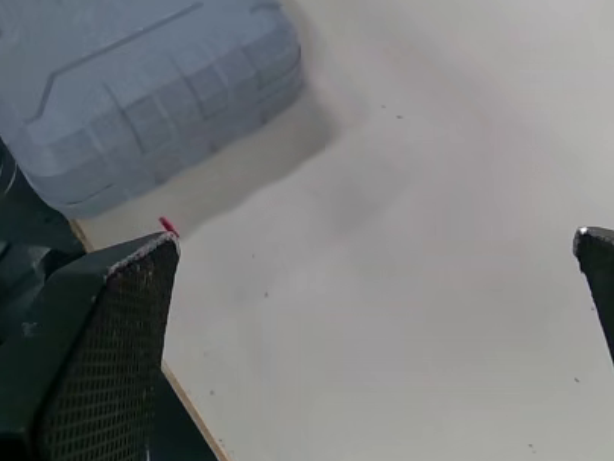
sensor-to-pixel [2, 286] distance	97.2 cm
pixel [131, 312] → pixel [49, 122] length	14.8 cm
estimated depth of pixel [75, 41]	22.0 cm
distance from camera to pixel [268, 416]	21.2 cm
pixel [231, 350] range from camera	22.1 cm
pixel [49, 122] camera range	20.5 cm
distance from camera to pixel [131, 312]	8.2 cm
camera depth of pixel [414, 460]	20.3 cm
